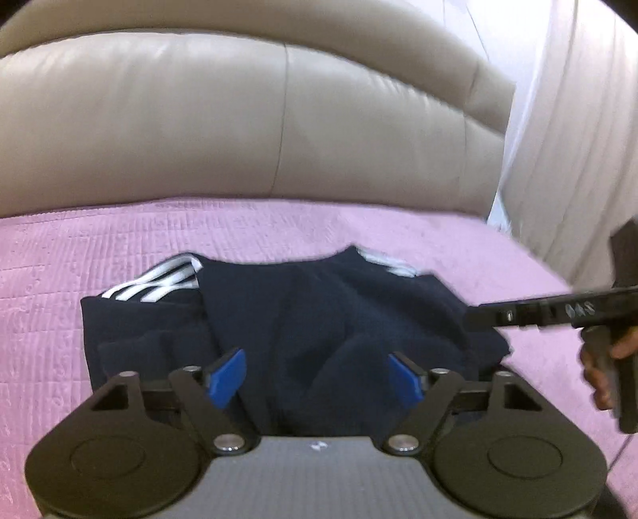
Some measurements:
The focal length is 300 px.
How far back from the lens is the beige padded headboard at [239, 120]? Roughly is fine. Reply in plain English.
Relative to the camera, the beige padded headboard at [239, 120] sits at a depth of 0.44m.

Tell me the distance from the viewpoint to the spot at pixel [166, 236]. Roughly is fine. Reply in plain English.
The photo places the spot at pixel [166, 236] at a depth of 0.38m.

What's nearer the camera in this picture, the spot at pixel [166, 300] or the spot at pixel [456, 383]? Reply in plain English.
Out of the spot at pixel [166, 300] and the spot at pixel [456, 383], closest to the camera is the spot at pixel [456, 383].

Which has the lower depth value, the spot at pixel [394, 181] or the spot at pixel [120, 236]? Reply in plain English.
Of the spot at pixel [394, 181] and the spot at pixel [120, 236], the one in front from the camera's view is the spot at pixel [120, 236].

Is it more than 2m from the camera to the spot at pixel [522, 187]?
no

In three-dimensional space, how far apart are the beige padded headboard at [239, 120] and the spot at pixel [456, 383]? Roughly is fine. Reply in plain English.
In the real scene, the beige padded headboard at [239, 120] and the spot at pixel [456, 383] are separated by 0.50m, point to point.

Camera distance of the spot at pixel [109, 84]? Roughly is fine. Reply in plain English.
The spot at pixel [109, 84] is at a depth of 0.30m.

